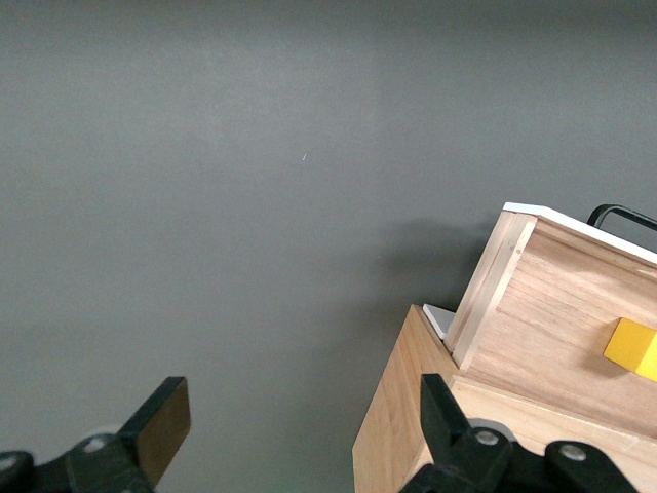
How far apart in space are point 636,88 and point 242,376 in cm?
66.6

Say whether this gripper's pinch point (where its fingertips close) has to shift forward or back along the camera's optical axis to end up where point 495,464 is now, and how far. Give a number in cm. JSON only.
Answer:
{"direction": "back", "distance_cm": 6.9}

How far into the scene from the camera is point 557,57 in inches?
19.66

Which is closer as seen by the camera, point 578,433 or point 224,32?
point 578,433

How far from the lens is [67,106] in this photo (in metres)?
0.515

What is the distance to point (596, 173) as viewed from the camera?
0.531 m

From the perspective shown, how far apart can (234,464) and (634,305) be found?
0.603 meters

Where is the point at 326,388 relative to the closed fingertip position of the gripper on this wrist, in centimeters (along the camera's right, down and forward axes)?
(0.3, 14.7, 43.8)

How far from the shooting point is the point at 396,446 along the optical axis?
0.449m

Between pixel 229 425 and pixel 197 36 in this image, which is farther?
pixel 229 425

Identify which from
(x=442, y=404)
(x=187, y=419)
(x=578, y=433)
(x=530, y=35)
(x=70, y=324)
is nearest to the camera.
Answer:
(x=442, y=404)

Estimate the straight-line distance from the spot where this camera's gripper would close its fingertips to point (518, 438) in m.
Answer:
0.311

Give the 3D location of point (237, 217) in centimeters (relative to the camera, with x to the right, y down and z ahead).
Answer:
(-12.9, -4.6, 54.5)

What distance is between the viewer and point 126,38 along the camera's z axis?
1.633 feet

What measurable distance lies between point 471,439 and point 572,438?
0.360 meters

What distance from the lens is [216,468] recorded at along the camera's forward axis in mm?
636

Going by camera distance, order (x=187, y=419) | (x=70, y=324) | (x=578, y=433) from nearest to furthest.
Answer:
(x=187, y=419), (x=578, y=433), (x=70, y=324)

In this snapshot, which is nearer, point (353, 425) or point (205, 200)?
point (205, 200)

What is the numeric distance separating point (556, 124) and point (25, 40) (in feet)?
2.261

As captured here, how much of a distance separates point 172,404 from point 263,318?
44.5 cm

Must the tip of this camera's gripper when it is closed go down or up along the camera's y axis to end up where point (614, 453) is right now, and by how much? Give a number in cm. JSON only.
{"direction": "down", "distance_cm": 13.5}

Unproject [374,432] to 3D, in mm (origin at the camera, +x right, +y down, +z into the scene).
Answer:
(58, 249, 543)

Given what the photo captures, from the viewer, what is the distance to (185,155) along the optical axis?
528mm

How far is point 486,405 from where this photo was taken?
0.373 meters

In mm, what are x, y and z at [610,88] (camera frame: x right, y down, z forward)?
(359, -208, 507)

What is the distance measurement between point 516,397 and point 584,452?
0.318 metres

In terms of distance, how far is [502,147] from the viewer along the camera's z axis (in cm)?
52.4
